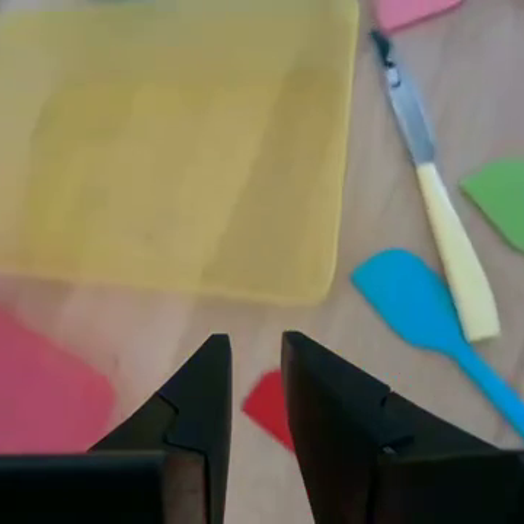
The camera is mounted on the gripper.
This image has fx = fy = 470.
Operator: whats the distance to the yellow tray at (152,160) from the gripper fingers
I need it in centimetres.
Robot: 26.1
